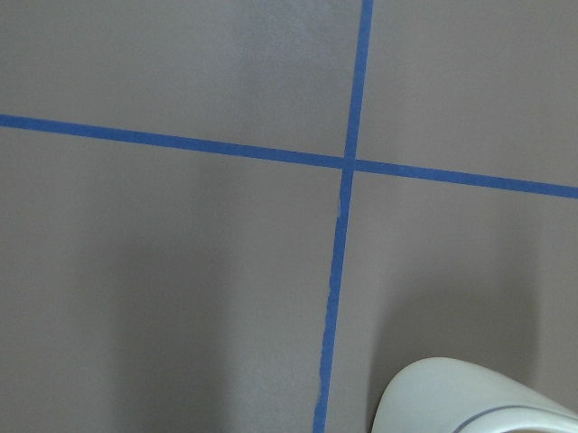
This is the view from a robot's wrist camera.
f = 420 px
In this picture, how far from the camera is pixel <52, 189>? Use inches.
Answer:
13.7 in
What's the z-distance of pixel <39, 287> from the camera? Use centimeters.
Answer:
34.3 cm
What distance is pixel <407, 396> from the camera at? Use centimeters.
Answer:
30.3 cm
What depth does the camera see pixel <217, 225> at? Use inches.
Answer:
13.9 in
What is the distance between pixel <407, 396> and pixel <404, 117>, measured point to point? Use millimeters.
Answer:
226 mm
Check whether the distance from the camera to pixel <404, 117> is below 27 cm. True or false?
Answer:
False
